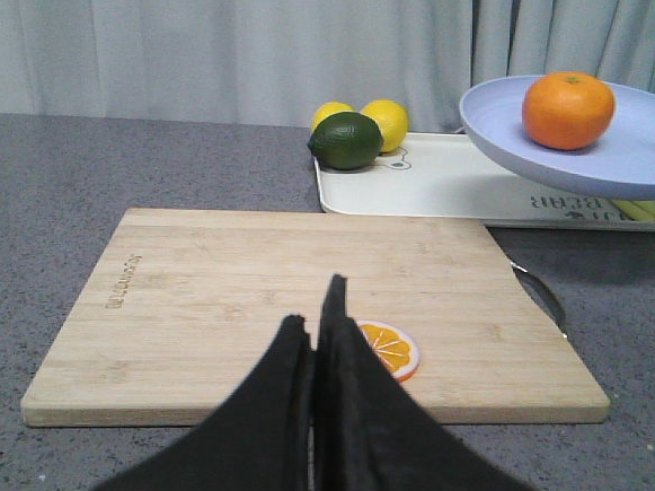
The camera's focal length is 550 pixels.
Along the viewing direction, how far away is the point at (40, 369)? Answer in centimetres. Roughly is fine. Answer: 32
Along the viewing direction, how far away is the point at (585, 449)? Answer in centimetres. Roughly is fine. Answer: 32
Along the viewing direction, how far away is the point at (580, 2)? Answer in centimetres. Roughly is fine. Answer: 75
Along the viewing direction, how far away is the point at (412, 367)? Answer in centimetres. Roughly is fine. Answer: 33
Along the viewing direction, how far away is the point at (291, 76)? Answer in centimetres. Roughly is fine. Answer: 77
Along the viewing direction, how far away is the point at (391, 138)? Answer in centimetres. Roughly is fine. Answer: 69
